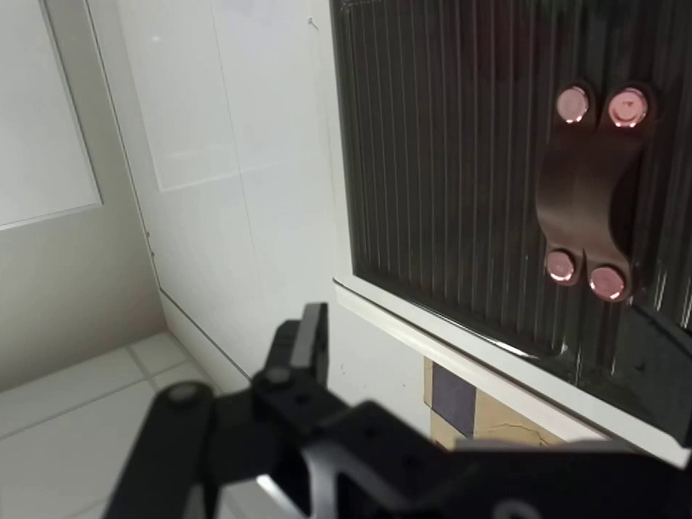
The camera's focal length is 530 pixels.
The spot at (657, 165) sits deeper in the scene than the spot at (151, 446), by 0.107 meters.
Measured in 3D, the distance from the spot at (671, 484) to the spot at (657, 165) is 0.159 meters.
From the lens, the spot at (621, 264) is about 0.217 meters away.
